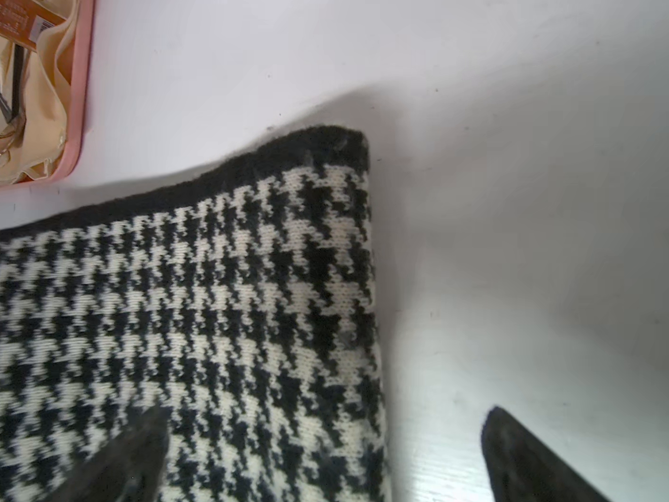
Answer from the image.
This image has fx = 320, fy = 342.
How far does the surface at x=466, y=178 sit from the surface at x=494, y=480? Roughly is fine. Answer: about 11 cm
Now find how far the surface at x=22, y=64 is from the surface at x=90, y=307. Roughly is fine. Answer: about 31 cm
Depth reading at the surface at x=22, y=64? Roughly is fine. Answer: about 33 cm
What is the depth value of the surface at x=494, y=480? Roughly is fine. Answer: about 9 cm
Ranking the surface at x=593, y=128 and the surface at x=90, y=307 by distance from the camera, which comes out farther? Answer: the surface at x=90, y=307
Estimate the distance between the camera and the surface at x=410, y=436. Roughly is fine. Answer: about 15 cm
